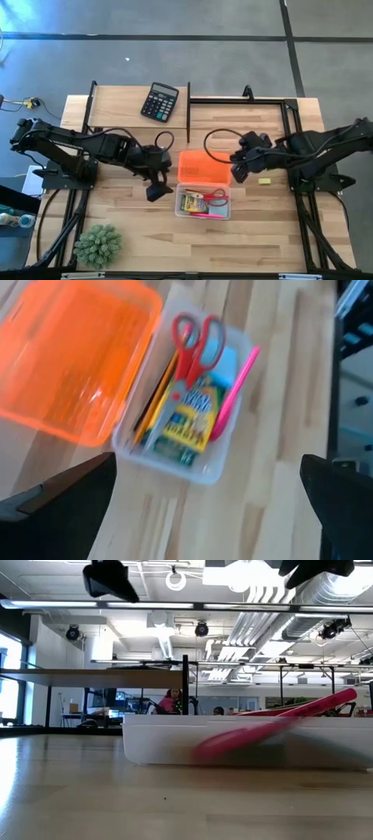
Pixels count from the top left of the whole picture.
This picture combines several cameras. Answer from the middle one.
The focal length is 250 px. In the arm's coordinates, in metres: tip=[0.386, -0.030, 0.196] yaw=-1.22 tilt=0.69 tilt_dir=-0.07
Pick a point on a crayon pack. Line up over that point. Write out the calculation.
Crayon pack: pixel (191, 423)
Where the gripper would land: (143, 483)
Gap right in the image ~ 0.049 m
Gap up in the image ~ 0.070 m
Image right, in the arm's axes = (cos(yaw), sin(yaw)) = (cos(-1.22), sin(-1.22)) = (0.344, -0.939)
Image up, in the arm's axes = (-sin(yaw), cos(yaw)) = (0.939, 0.344)
Move = gap right * image right + gap up * image up = 0.049 * (0.344, -0.939) + 0.070 * (0.939, 0.344) = (0.083, -0.022) m
Goal = tip + move = (0.386, -0.030) + (0.083, -0.022) = (0.469, -0.052) m
Length of the move = sqrt(0.083**2 + (-0.022)**2) = 0.086 m
Already lined up (within 0.02 m)? 0.086 >= 0.02, so no
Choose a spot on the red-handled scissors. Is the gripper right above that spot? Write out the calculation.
Red-handled scissors: pixel (196, 340)
Where the gripper would land: (143, 483)
Gap right in the image ~ 0.048 m
Gap up in the image ~ 0.173 m
Image right, in the arm's axes = (cos(yaw), sin(yaw)) = (cos(-1.22), sin(-1.22)) = (0.344, -0.939)
Image up, in the arm's axes = (-sin(yaw), cos(yaw)) = (0.939, 0.344)
Move = gap right * image right + gap up * image up = 0.048 * (0.344, -0.939) + 0.173 * (0.939, 0.344) = (0.179, 0.014) m
Goal = tip + move = (0.386, -0.030) + (0.179, 0.014) = (0.565, -0.016) m
Length of the move = sqrt(0.179**2 + 0.014**2) = 0.180 m
Lined up (within 0.02 m)? 0.180 >= 0.02, so no
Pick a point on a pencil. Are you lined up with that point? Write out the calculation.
Pencil: pixel (152, 403)
Where the gripper would land: (143, 483)
Gap right in the image ~ 0.003 m
Gap up in the image ~ 0.096 m
Image right, in the arm's axes = (cos(yaw), sin(yaw)) = (cos(-1.22), sin(-1.22)) = (0.344, -0.939)
Image up, in the arm's axes = (-sin(yaw), cos(yaw)) = (0.939, 0.344)
Move = gap right * image right + gap up * image up = 0.003 * (0.344, -0.939) + 0.096 * (0.939, 0.344) = (0.091, 0.030) m
Goal = tip + move = (0.386, -0.030) + (0.091, 0.030) = (0.477, 0.000) m
Length of the move = sqrt(0.091**2 + 0.030**2) = 0.096 m
Lined up (within 0.02 m)? 0.096 >= 0.02, so no
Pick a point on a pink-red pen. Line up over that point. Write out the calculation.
Pink-red pen: pixel (234, 389)
Where the gripper would land: (143, 483)
Gap right in the image ~ 0.106 m
Gap up in the image ~ 0.120 m
Image right, in the arm's axes = (cos(yaw), sin(yaw)) = (cos(-1.22), sin(-1.22)) = (0.344, -0.939)
Image up, in the arm's axes = (-sin(yaw), cos(yaw)) = (0.939, 0.344)
Move = gap right * image right + gap up * image up = 0.106 * (0.344, -0.939) + 0.120 * (0.939, 0.344) = (0.149, -0.058) m
Goal = tip + move = (0.386, -0.030) + (0.149, -0.058) = (0.535, -0.088) m
Length of the move = sqrt(0.149**2 + (-0.058)**2) = 0.160 m
Already lined up (within 0.02 m)? 0.160 >= 0.02, so no
